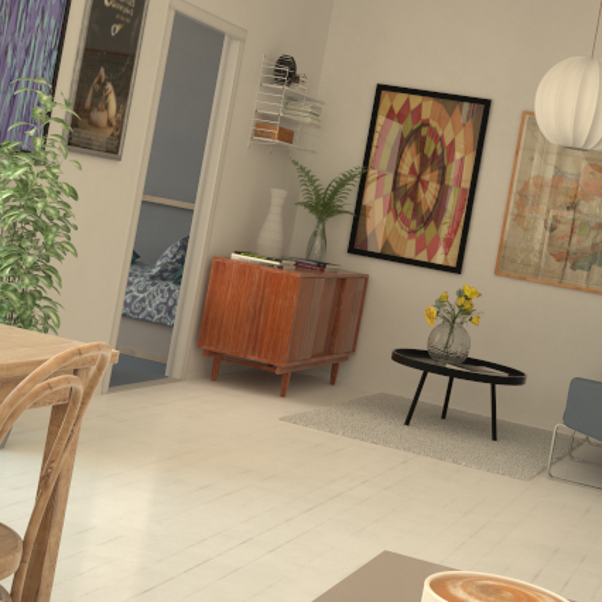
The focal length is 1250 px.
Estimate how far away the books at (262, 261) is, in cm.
723.3
